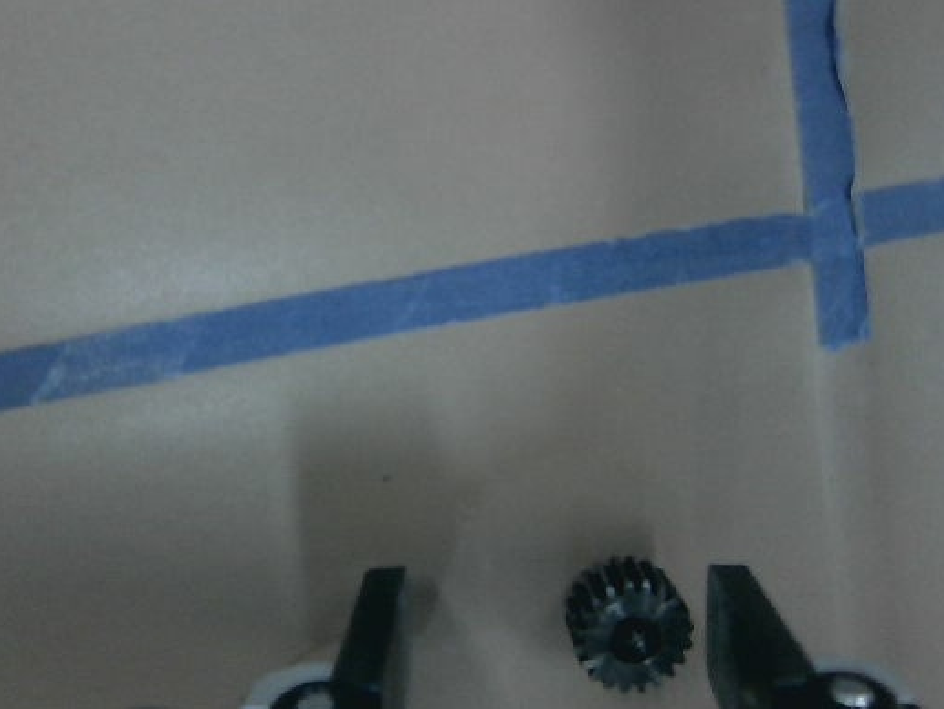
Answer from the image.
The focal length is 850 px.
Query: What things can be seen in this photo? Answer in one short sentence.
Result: There is a small dark gear, strips of blue tape on a plain surface, and two dark gripper fingers at the bottom edge.
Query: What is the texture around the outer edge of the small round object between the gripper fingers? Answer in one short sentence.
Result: Its outer edge is ridged with evenly spaced teeth.
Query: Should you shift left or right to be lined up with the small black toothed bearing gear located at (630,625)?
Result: right
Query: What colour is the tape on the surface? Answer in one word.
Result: Blue
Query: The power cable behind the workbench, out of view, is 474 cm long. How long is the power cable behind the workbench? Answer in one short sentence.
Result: The power cable is 474 cm long.
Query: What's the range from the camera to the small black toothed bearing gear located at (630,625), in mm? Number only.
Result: 152
